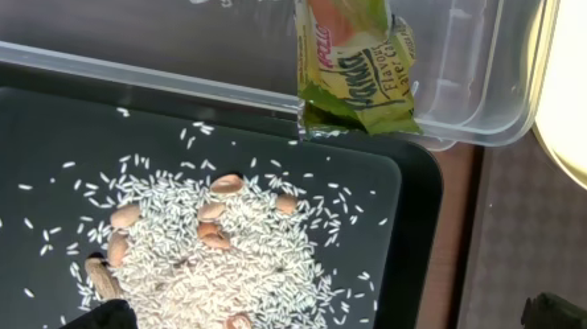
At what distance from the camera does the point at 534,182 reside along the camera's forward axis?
28.6 centimetres

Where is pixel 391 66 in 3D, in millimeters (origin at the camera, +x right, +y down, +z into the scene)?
(39, -38, 166)

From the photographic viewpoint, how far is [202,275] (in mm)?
263

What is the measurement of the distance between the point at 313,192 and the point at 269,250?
0.149 ft

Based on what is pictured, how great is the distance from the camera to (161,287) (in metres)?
0.260

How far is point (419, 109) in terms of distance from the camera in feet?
0.900

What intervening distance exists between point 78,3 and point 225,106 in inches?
3.89

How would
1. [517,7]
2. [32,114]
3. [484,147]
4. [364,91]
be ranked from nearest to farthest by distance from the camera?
[364,91] < [517,7] < [32,114] < [484,147]

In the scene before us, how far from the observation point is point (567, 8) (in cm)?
27.5

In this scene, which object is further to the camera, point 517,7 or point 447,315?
point 447,315

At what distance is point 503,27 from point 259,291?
0.202 m

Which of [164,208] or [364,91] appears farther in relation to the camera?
[164,208]

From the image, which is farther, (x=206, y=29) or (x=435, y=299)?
(x=435, y=299)

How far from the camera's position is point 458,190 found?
282 mm

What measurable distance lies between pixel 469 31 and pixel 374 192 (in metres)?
0.122

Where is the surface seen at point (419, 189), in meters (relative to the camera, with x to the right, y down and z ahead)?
(0.078, 0.016, 0.260)

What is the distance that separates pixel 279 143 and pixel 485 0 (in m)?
0.163

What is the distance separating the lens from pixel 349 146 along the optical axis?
10.64 inches

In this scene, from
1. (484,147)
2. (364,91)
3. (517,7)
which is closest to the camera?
(364,91)

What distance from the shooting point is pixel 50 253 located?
0.841ft

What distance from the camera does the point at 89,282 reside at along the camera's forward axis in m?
0.258

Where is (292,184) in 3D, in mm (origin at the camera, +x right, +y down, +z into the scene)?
(0, 12, 268)
